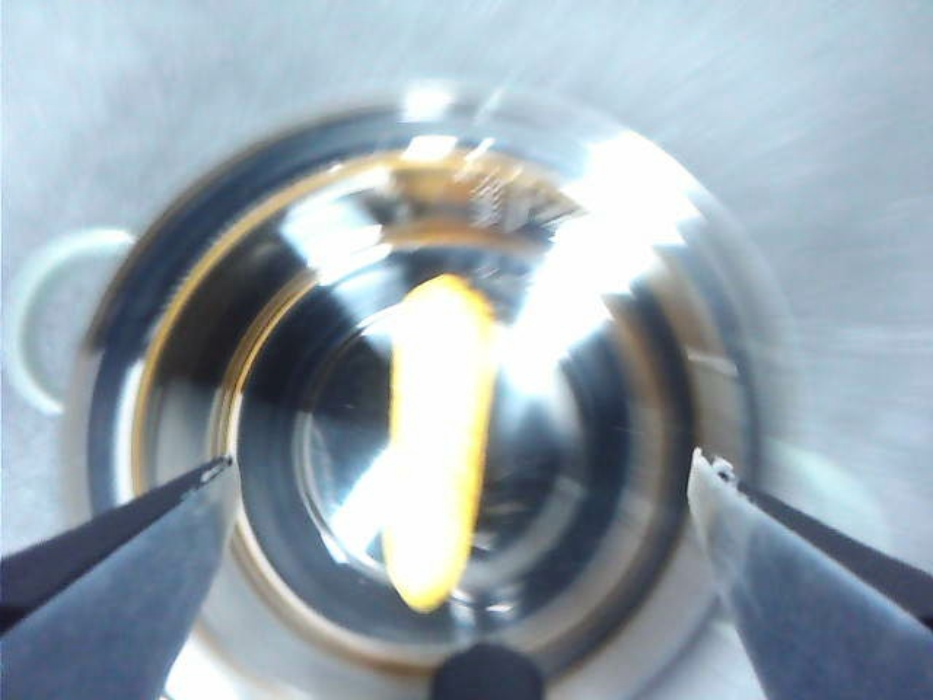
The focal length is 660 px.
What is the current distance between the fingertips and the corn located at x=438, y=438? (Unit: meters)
0.125 meters
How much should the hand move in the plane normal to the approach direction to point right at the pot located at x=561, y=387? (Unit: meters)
0.041 meters right, 0.058 meters down
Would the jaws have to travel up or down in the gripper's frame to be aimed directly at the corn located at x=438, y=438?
down
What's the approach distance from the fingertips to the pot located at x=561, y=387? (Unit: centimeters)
17.0 centimeters
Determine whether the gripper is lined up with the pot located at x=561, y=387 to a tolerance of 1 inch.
nope
